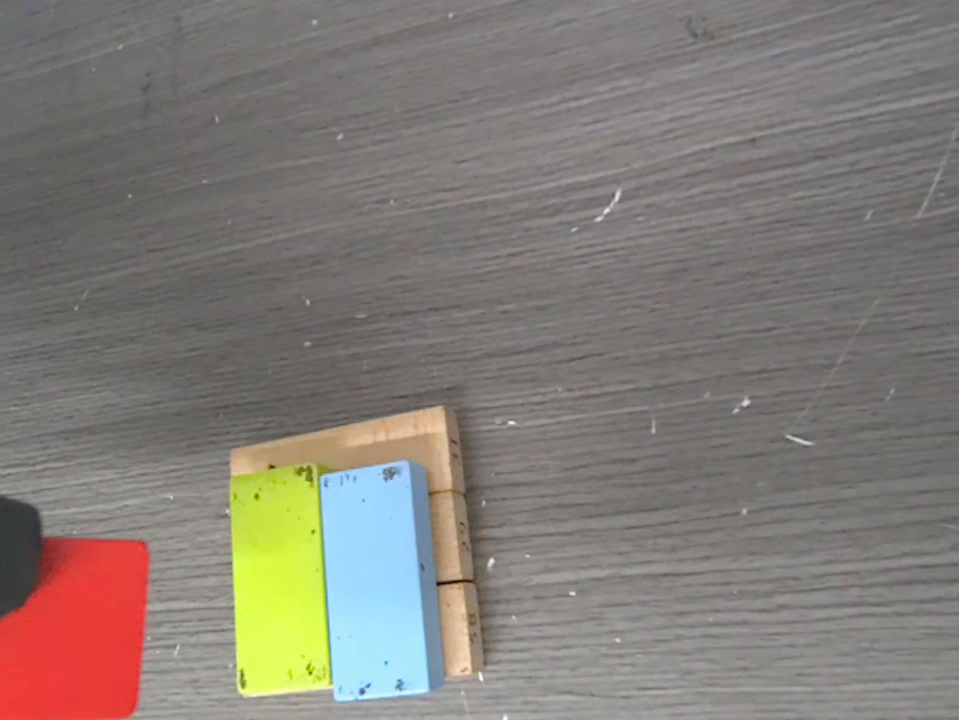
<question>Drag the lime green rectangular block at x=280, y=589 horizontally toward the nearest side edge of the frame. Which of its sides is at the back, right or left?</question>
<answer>right</answer>
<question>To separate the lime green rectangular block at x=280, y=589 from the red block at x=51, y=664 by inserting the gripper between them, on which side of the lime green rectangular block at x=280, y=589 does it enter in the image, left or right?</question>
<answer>left</answer>
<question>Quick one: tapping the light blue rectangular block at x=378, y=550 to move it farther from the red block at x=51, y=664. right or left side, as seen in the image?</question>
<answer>left</answer>
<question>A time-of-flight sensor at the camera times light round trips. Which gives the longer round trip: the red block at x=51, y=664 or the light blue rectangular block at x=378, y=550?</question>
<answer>the light blue rectangular block</answer>
